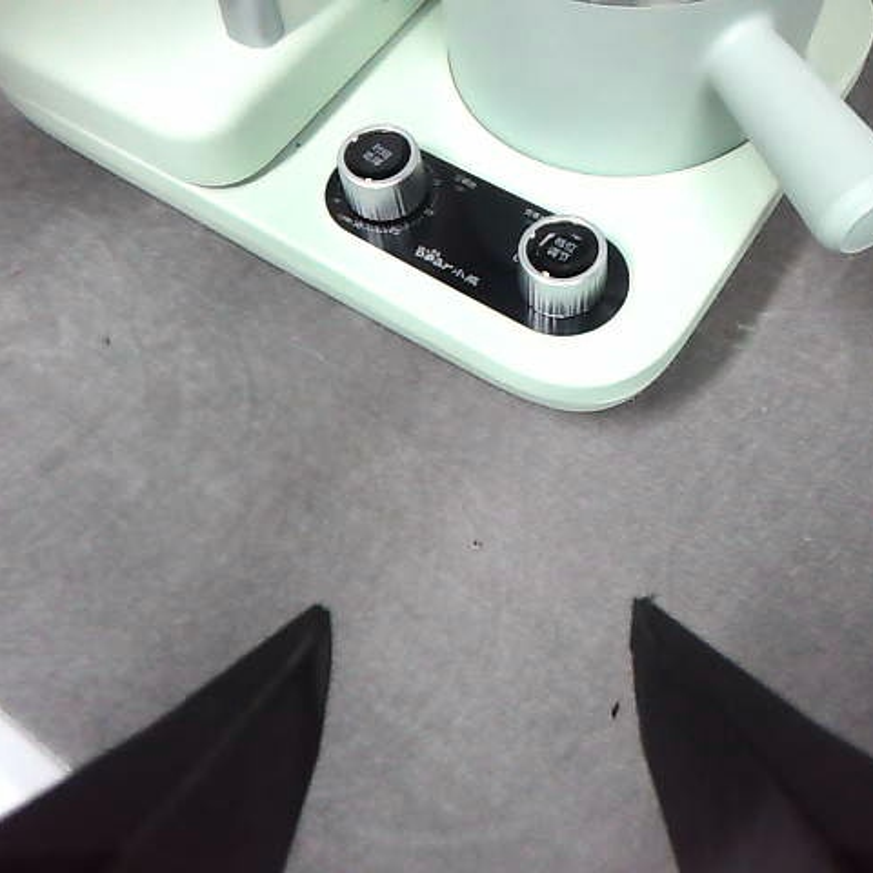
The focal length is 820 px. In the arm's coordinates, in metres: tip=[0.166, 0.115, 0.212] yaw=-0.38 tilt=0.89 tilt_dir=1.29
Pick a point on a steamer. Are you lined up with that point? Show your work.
Steamer: pixel (610, 84)
Where the gripper would land if lowered vertically: (540, 782)
Offset right in the picture: about 0.036 m
Offset up in the picture: about 0.219 m
Picture right, in the arm's axes = (cos(yaw), sin(yaw)) = (cos(-0.38), sin(-0.38)) = (0.929, -0.371)
Picture up, in the arm's axes = (-sin(yaw), cos(yaw)) = (0.371, 0.929)
Move = offset right * picture right + offset up * picture up = 0.036 * (0.929, -0.371) + 0.219 * (0.371, 0.929) = (0.115, 0.190) m
Goal = tip + move = (0.166, 0.115) + (0.115, 0.190) = (0.281, 0.305) m
Distance to move = sqrt(0.115^2 + 0.190^2) = 0.222 m
Lined up (within 0.02 m)? 0.222 >= 0.02, so no
